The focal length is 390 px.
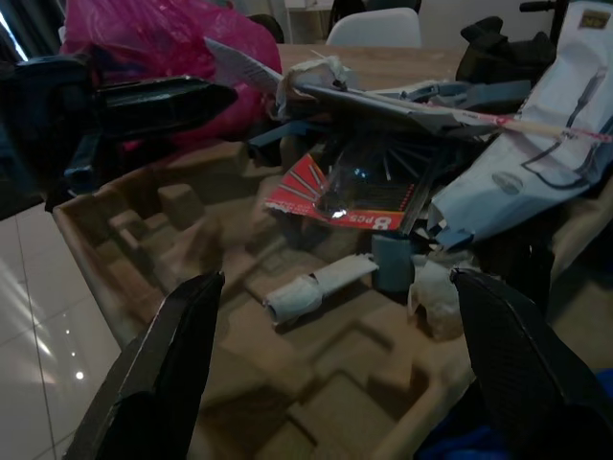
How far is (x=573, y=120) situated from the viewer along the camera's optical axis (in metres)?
0.220

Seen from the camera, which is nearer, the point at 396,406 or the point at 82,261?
the point at 396,406

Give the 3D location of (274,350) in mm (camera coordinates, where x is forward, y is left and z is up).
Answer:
(199, 16, -64)

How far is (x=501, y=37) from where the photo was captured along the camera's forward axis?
317mm

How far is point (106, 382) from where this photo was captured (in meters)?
0.067

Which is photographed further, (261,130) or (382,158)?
(261,130)

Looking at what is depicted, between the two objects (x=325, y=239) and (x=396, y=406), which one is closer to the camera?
(x=396, y=406)

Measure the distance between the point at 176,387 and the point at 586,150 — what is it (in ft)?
0.726

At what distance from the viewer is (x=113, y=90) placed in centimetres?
19.3

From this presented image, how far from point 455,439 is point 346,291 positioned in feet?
0.305

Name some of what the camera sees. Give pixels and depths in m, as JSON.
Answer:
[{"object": "small white paper roll", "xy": [312, 285], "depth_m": 0.209}, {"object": "crumpled white wad", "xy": [433, 291], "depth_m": 0.174}]

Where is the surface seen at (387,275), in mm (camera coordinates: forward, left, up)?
(212, -45, -27)

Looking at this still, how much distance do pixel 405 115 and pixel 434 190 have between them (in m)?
0.050

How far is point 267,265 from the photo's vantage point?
25.5 cm

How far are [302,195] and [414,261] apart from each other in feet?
0.303

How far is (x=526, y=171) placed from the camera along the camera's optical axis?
0.649ft

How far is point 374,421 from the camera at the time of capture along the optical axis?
16.1cm

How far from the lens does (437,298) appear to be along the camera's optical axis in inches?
6.77
